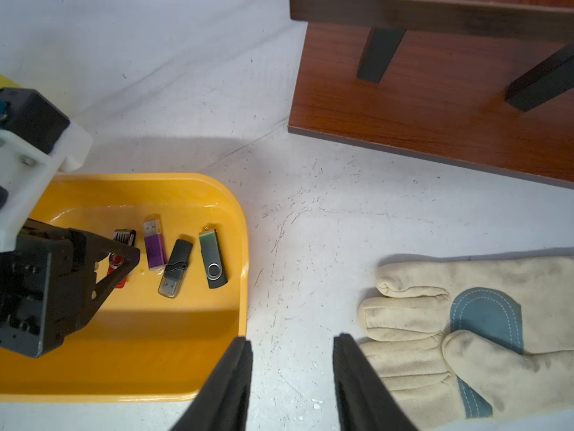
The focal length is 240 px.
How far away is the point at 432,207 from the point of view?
25.7 centimetres

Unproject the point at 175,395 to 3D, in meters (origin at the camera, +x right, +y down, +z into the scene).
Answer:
(-0.085, 0.128, 0.187)

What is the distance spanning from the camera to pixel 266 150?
0.886 feet

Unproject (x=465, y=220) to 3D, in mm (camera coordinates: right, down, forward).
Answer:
(191, 5, 254)

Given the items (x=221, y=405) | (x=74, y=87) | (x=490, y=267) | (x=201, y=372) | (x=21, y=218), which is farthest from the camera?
(x=74, y=87)

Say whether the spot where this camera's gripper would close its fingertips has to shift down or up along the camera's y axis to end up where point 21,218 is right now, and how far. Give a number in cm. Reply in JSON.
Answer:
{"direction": "up", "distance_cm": 4.8}

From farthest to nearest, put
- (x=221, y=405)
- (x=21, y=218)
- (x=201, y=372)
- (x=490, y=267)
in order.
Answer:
(x=490, y=267) > (x=201, y=372) > (x=21, y=218) > (x=221, y=405)

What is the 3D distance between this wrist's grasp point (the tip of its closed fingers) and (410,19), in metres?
0.149

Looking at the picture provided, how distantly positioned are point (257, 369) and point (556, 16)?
30.7cm

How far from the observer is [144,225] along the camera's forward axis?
258mm

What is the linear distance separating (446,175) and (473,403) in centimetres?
20.7

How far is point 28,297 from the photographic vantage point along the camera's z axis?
0.495 ft

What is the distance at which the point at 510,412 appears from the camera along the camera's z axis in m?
0.219

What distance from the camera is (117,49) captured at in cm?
29.0

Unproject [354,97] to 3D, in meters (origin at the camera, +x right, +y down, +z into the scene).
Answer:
(0.073, -0.118, 0.256)

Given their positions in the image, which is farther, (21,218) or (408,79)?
(408,79)

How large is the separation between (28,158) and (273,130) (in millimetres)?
197

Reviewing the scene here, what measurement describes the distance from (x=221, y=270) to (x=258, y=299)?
4.8 cm

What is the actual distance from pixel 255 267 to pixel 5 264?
177 millimetres

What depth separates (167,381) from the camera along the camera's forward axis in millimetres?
202

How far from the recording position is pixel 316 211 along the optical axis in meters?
0.261

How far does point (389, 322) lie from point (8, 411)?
15.59 inches

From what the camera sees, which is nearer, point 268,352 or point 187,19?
point 268,352

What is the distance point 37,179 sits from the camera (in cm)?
14.3

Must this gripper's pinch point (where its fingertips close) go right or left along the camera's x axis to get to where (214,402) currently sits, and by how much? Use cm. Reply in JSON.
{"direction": "left", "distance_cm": 2.1}

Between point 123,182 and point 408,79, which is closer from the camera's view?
point 123,182

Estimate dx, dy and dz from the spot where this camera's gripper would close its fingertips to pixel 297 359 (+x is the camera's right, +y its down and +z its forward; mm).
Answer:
(9, 87, 151)
